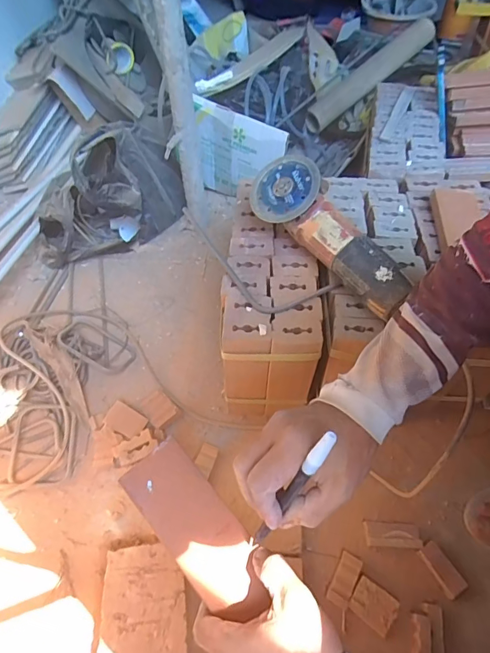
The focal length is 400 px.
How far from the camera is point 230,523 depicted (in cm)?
36.0

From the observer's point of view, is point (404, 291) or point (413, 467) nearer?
point (404, 291)

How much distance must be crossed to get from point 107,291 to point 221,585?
64.2 cm

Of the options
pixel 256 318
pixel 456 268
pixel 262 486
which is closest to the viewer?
pixel 262 486

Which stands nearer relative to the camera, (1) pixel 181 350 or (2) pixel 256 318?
(2) pixel 256 318

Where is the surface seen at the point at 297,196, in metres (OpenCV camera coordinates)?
(0.070, -0.173, 0.536)

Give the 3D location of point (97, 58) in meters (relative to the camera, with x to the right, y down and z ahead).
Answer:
(-0.383, -0.693, 1.044)

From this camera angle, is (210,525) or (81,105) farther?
(81,105)

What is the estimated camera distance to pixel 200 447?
0.653 metres

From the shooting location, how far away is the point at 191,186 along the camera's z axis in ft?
2.891

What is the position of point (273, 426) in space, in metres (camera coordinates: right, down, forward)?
(0.022, 0.078, 0.313)

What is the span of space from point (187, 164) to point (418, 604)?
2.774 ft

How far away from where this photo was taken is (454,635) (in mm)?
517

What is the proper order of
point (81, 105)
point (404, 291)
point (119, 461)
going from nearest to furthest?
point (404, 291) → point (119, 461) → point (81, 105)

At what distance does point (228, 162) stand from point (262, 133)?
0.124m

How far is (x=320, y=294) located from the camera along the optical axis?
54.2cm

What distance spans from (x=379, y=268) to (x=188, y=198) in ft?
1.847

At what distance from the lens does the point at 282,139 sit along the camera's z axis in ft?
2.752

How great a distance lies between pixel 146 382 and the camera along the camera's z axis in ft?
2.366

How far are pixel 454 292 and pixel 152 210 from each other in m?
0.713

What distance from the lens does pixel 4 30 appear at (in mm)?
1051

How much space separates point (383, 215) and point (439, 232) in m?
0.087

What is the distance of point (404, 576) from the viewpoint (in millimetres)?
549
